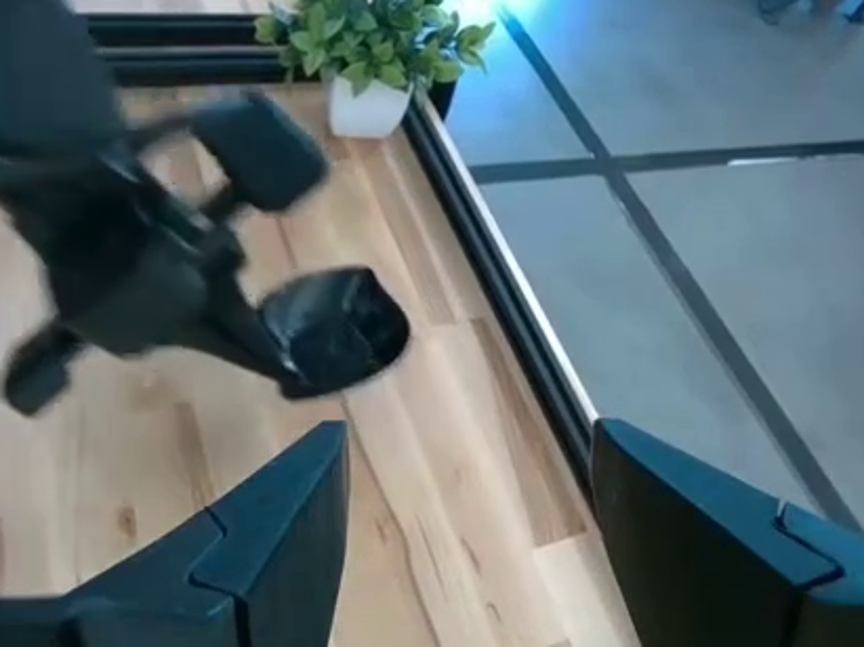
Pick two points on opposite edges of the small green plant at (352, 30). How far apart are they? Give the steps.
True span: about 18.6 cm
Edge pixels: (257, 30), (492, 30)
Span in pixels = 492 - 257 = 235 px
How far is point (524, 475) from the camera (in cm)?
45.5
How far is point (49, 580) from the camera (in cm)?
35.4
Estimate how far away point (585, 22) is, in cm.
253.4
